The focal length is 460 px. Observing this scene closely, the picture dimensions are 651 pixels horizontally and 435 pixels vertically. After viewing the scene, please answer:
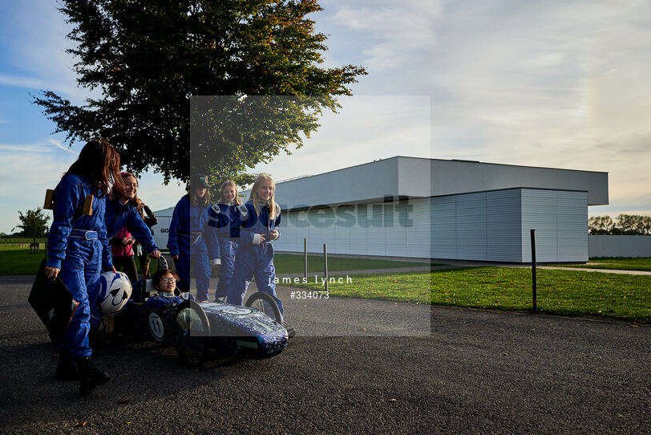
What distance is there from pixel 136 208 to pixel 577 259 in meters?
24.3

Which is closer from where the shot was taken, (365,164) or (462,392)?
(462,392)

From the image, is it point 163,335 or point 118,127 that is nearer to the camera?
point 163,335

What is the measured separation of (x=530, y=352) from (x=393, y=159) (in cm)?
2400

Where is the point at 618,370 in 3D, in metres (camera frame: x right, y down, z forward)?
(2.88, 1.50, 4.59)

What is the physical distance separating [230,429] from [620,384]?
11.3 ft

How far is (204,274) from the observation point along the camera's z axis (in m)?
6.71

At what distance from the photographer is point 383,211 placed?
1252 inches

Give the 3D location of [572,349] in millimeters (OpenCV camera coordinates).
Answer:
(2902, 1550, 5455)

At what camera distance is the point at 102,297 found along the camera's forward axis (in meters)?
4.90

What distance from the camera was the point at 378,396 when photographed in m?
3.74

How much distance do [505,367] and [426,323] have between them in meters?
2.46

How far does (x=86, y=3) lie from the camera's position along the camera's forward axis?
15.8 m

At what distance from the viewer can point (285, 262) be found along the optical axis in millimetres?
26304

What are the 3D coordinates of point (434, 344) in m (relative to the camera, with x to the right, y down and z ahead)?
(1.34, 1.56, 5.64)

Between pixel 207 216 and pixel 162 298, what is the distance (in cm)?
184

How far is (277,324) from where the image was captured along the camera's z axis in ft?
15.5

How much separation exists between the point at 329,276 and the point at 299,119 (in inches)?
227

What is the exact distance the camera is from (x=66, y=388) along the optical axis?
12.8 ft

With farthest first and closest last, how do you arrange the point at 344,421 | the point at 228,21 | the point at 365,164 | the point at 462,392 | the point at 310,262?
the point at 365,164, the point at 310,262, the point at 228,21, the point at 462,392, the point at 344,421

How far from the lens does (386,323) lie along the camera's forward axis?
706 centimetres

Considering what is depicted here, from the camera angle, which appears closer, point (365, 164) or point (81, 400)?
point (81, 400)

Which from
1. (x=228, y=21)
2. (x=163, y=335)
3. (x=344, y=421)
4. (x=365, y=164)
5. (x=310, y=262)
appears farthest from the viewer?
(x=365, y=164)
